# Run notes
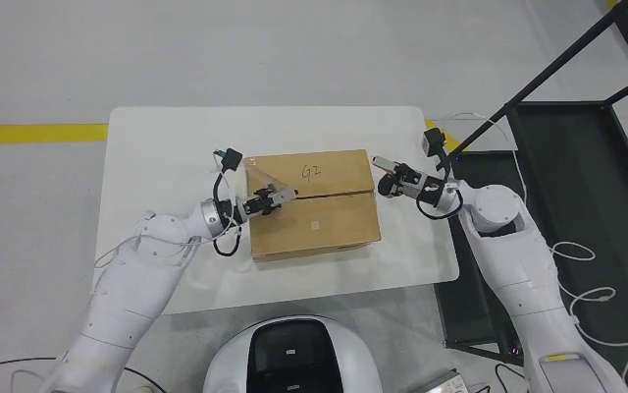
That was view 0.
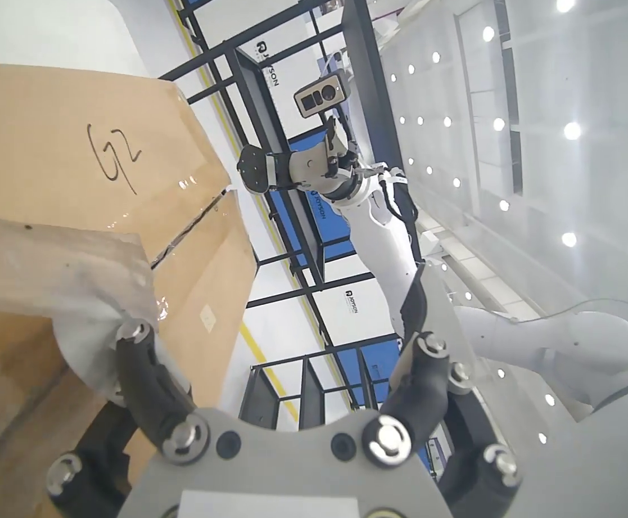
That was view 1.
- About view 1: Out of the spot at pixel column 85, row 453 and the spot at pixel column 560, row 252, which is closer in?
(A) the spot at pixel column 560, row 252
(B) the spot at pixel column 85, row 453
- B
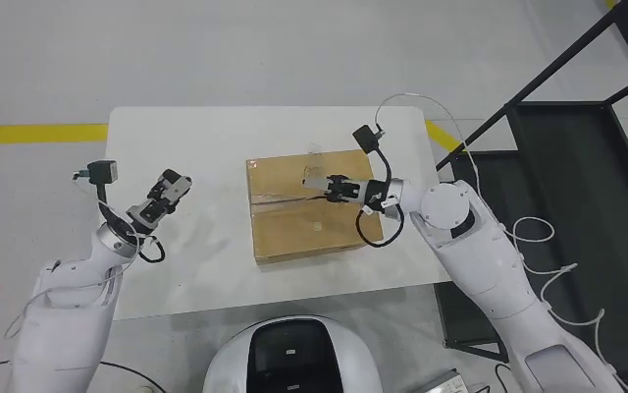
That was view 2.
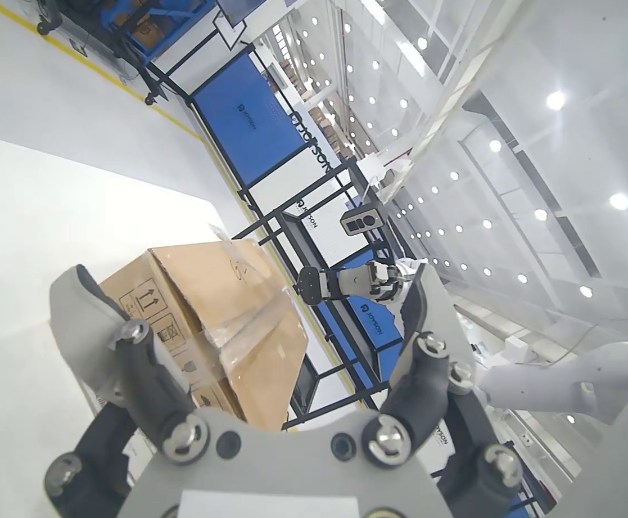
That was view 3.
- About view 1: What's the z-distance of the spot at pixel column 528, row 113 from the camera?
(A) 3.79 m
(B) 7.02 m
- A
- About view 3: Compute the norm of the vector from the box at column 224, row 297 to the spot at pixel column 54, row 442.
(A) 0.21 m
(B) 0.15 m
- A
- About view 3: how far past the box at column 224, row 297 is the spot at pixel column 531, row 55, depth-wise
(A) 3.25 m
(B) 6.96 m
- A
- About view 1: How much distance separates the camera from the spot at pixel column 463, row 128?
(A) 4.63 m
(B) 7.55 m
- A
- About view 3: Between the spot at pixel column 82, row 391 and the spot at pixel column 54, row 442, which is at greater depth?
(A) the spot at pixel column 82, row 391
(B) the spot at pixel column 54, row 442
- A
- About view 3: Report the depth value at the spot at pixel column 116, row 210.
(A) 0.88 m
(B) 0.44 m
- B
